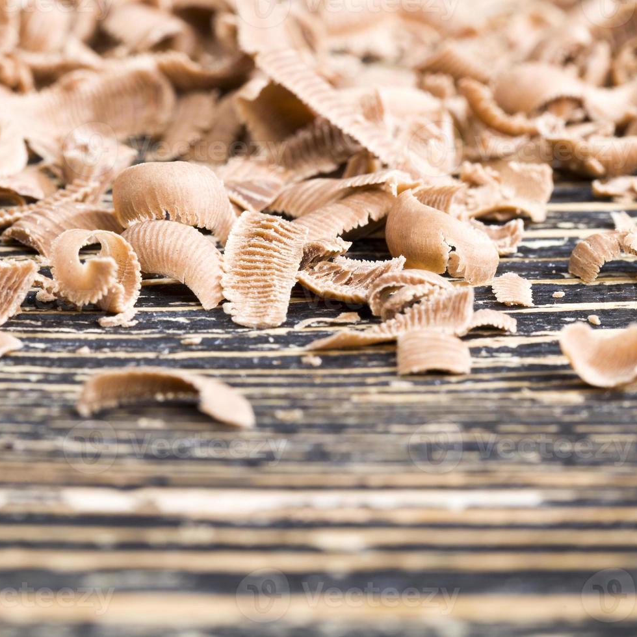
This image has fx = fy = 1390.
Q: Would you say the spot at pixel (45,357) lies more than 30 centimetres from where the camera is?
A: nope
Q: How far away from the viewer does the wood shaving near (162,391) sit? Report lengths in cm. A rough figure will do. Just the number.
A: 15
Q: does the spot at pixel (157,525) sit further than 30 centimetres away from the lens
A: nope
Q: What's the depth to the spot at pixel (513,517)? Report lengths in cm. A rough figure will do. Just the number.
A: 13
